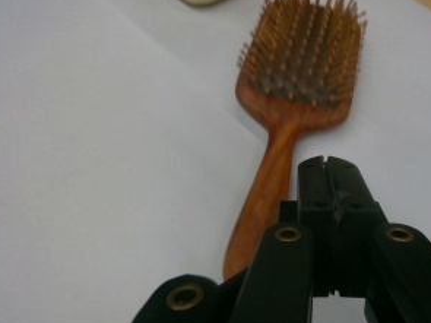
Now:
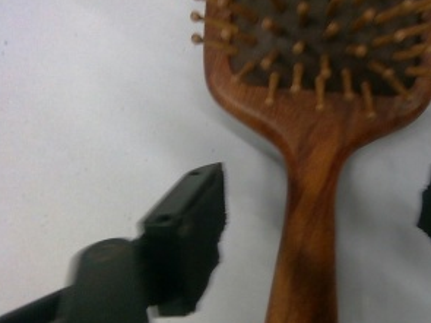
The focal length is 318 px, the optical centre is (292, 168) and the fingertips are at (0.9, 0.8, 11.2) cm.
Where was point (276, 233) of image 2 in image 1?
[259, 162]
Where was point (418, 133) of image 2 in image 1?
[342, 141]
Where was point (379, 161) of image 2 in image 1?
[319, 149]
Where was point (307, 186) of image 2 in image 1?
[278, 139]
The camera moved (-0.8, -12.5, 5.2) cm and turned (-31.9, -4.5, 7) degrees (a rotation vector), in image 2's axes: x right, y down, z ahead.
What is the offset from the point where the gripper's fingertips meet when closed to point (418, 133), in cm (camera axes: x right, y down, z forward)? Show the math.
Match in image 1: (342, 141)
Lens distortion: small
Without the rotation = (342, 141) rotated by (31.9, 4.5, -7) degrees = (367, -82)
Parallax in y = -82 - 133 = -215 px
Pixels from centre = -82 - 168 = -250 px
Depth = (focal length * move down - pixels from centre * move ahead) / parallax = (318 * (-12.5) - (-250) * 5.2) / (-215) = (-3975 - (-1300)) / (-215) = -2675 / (-215) = 12.4 cm
Right of the camera = (x - centre x) * depth / focal length = (418 - 292) * 12.4 / 318 = 4.9 cm
Down from the camera = (y - centre y) * depth / focal length = (133 - 168) * 12.4 / 318 = -1.4 cm
From the fingertips = (right, down, depth) - fingertips = (4.9, -1.4, 12.4) - (0.9, 0.8, 11.2) = (4.0, -2.2, 1.2) cm
Between the fingers? no
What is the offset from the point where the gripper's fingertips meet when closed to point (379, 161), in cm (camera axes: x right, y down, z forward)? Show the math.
Match in image 1: (319, 149)
Lens distortion: small
Without the rotation = (319, 149) rotated by (31.9, 4.5, -7) degrees = (338, -65)
Parallax in y = -65 - 161 = -226 px
Pixels from centre = -65 - 168 = -233 px
Depth = (focal length * move down - pixels from centre * move ahead) / parallax = (318 * (-12.5) - (-233) * 5.2) / (-226) = (-3975 - (-1211.6)) / (-226) = -2763.4 / (-226) = 12.2 cm
Right of the camera = (x - centre x) * depth / focal length = (379 - 292) * 12.2 / 318 = 3.3 cm
Down from the camera = (y - centre y) * depth / focal length = (161 - 168) * 12.2 / 318 = -0.3 cm
From the fingertips = (right, down, depth) - fingertips = (3.3, -0.3, 12.2) - (0.9, 0.8, 11.2) = (2.4, -1.1, 1.0) cm
Between the fingers? maybe
